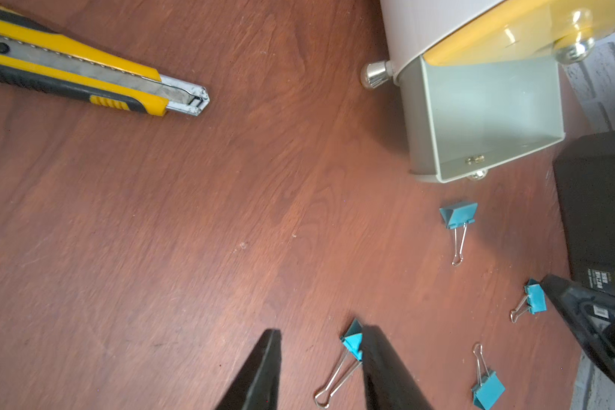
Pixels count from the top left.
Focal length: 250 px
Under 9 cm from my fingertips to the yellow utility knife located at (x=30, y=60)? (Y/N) N
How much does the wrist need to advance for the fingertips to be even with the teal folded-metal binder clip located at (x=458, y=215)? I'd say 8.5 in.
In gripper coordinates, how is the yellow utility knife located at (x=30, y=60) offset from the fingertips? Using the gripper's own axes, the move from the fingertips to the yellow utility knife located at (x=30, y=60) is 6.3 in to the left, 3.4 in up and 3.5 in forward.
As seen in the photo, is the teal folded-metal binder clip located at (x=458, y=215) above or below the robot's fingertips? In the photo, the teal folded-metal binder clip located at (x=458, y=215) is above the robot's fingertips.
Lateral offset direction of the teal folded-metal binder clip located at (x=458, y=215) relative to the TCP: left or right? right
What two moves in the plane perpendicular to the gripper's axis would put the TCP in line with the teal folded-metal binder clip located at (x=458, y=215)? It's 6.8 in to the right and 3.3 in down in the gripper's frame.
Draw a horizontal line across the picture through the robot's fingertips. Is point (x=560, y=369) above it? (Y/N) N.
